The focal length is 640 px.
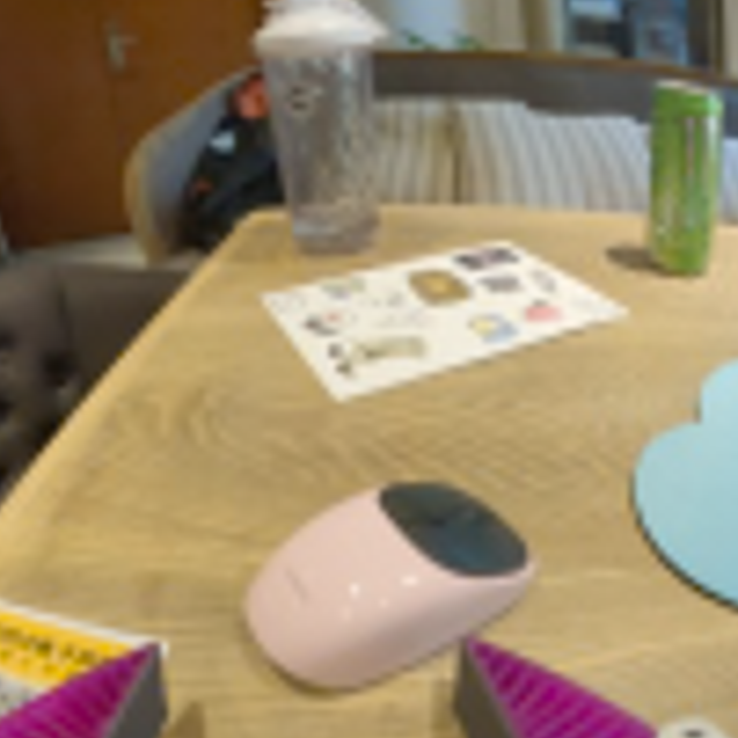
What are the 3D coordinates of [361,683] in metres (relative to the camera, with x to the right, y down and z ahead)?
(0.000, 0.103, 0.192)

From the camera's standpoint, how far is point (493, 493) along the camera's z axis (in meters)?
0.274

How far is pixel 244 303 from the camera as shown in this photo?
0.459 m

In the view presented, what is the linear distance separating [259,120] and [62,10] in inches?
78.46

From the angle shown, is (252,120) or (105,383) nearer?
(105,383)

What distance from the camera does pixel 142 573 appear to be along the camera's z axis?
0.241 metres

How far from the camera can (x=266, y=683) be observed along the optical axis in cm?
19.6

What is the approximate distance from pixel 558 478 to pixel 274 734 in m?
0.167

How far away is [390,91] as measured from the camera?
4.888 feet

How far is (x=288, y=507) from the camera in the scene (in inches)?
10.72

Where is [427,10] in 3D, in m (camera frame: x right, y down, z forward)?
(0.298, -1.581, 2.502)

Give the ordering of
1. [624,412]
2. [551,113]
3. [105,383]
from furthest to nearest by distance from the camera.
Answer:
[551,113] > [105,383] > [624,412]

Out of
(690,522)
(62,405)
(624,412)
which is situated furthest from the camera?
(62,405)

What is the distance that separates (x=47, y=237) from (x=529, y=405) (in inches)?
131.48

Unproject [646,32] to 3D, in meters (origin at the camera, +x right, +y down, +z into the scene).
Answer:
(1.227, -1.440, 2.264)

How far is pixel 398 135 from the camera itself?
4.445 ft

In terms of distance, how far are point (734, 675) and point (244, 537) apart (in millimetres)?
205

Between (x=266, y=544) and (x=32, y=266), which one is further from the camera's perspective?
(x=32, y=266)

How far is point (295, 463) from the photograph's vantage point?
0.299 meters

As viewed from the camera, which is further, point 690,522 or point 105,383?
point 105,383

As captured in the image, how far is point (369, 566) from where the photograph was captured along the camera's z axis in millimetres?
204

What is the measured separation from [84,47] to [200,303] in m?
2.910

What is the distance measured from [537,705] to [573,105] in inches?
60.58
